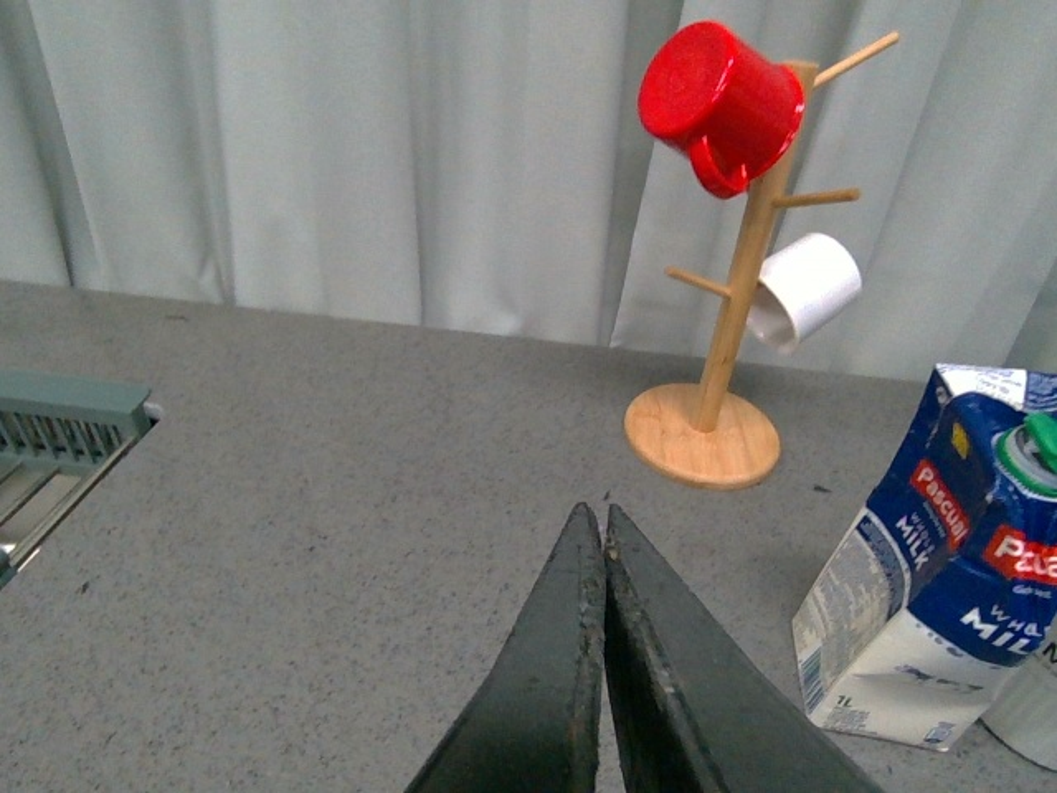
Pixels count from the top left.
the red mug @ (x=722, y=98) physical width = 0.094 m
closest to lens, the wooden mug tree @ (x=715, y=397) or the red mug @ (x=722, y=98) = the red mug
